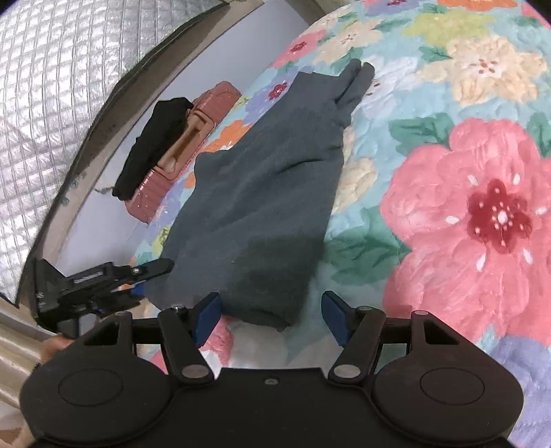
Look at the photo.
For this image, is pixel 409,56 less than 50 centimetres away from the camera? -> yes
For this image, is pixel 219,160 less than 70 centimetres away from the camera? -> yes
For this image, is pixel 184,186 less than 19 centimetres away from the camera? -> no
